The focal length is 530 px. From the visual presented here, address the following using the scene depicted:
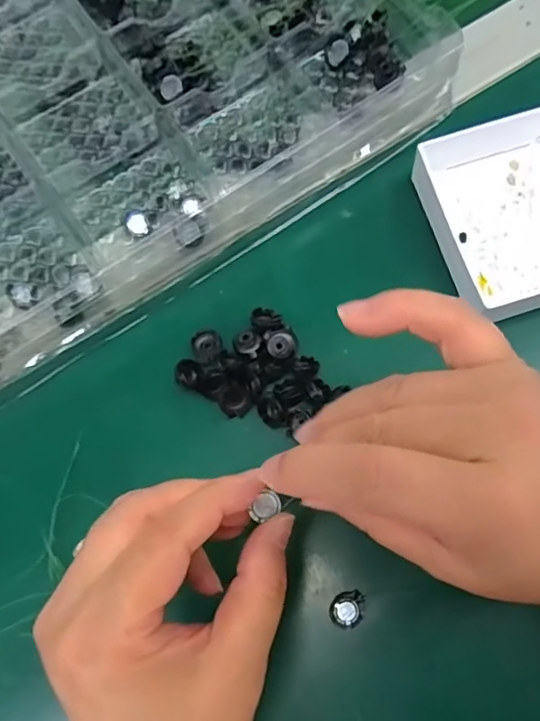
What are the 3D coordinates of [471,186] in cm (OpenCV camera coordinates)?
(11.8, -9.7, 31.2)

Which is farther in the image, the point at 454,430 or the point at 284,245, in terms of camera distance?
the point at 284,245

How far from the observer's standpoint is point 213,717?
0.514ft

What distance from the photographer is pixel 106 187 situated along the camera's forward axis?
1.046ft

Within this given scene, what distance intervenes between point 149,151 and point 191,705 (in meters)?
0.28

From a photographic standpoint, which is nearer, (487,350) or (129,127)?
(487,350)

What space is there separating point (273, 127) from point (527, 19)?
0.587ft

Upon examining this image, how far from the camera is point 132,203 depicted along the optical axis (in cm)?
31.4

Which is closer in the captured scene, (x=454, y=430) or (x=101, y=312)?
(x=454, y=430)

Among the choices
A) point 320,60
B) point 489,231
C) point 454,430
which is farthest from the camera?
point 320,60

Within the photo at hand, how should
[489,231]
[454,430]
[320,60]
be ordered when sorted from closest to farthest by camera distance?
[454,430] < [489,231] < [320,60]

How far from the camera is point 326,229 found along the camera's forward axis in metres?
0.32

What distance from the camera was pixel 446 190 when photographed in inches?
12.30

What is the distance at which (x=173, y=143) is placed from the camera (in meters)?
0.32

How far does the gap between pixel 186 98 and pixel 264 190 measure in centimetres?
6.5

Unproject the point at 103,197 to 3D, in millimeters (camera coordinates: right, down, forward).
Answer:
(-83, -81, 317)

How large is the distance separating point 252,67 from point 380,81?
0.07 m

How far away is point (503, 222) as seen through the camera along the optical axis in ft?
0.98

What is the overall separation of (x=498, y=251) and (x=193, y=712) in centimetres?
26.5

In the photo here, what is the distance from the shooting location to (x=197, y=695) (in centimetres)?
15.4

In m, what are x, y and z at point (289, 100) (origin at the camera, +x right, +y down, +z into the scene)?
(0.016, -0.138, 0.324)

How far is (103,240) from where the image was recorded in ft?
1.01

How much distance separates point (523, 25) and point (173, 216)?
0.812 ft
